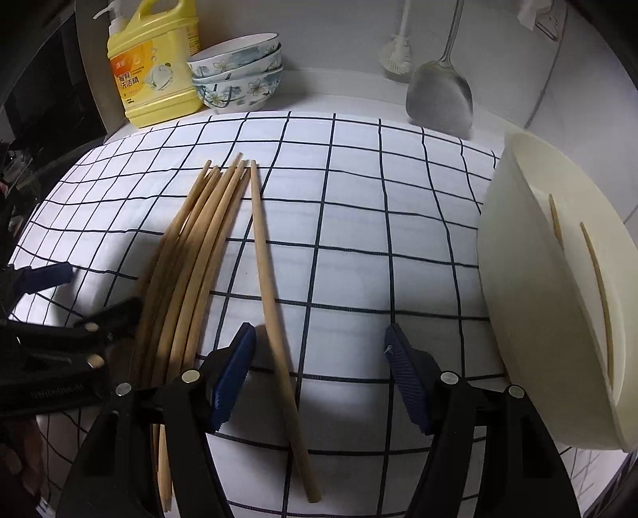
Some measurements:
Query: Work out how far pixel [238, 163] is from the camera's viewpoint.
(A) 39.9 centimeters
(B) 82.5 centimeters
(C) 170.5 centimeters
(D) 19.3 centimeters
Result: D
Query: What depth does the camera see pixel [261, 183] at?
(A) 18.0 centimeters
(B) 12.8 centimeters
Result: A
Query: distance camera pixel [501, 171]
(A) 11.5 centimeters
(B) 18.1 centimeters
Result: A
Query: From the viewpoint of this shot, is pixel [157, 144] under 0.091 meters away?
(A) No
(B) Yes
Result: A
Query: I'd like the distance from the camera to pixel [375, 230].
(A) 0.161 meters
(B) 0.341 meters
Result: A
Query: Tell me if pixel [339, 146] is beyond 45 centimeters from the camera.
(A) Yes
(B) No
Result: B
